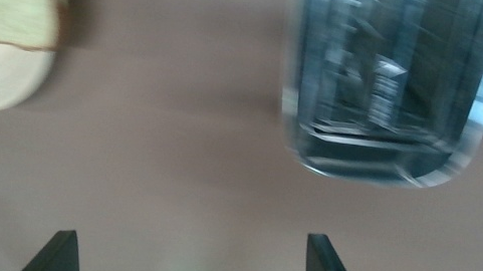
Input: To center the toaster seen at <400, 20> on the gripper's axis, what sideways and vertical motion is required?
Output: right 145 mm; up 104 mm
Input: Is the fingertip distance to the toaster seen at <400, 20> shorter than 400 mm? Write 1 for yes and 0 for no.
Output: 1
